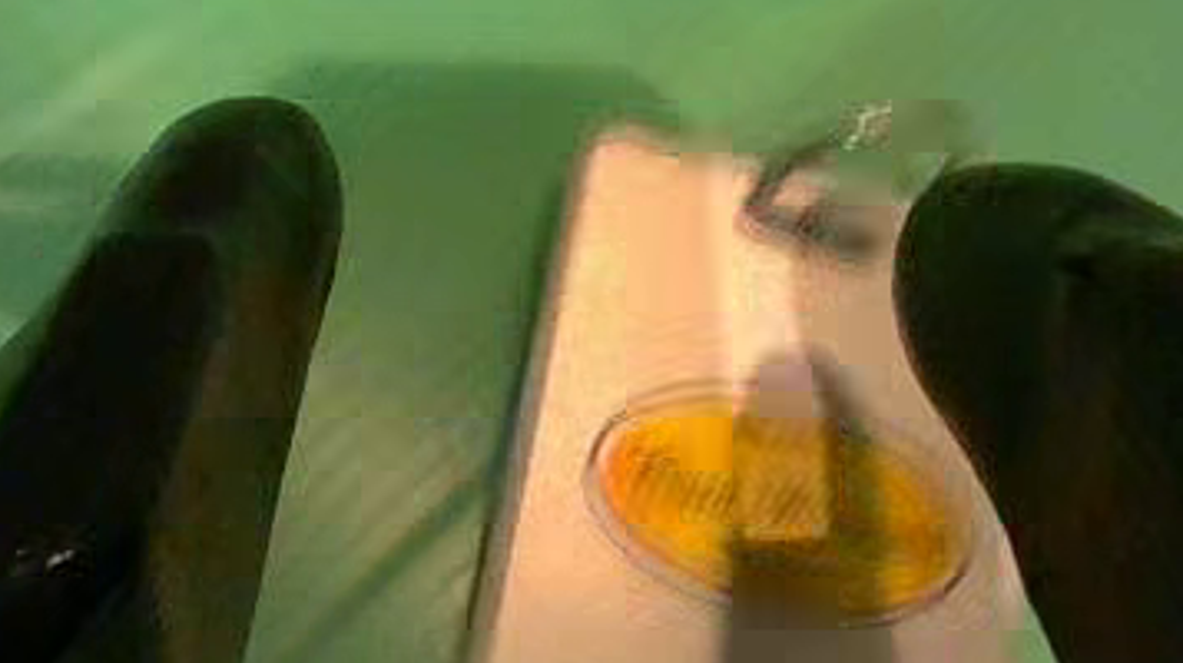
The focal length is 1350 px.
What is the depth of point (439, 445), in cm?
12.9
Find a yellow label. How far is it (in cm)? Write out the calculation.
Pixel: (796, 515)
Edges: (593, 456), (962, 563)
Size in pixels = √((962 - 593)² + (563 - 456)²) = 384 px
True size ≈ 3.2 cm
Distance = focal length · true size / size in pixels = 1350 · 3.2 / 384 = 11.2 cm
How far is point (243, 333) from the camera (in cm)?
7.4
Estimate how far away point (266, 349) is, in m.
0.081
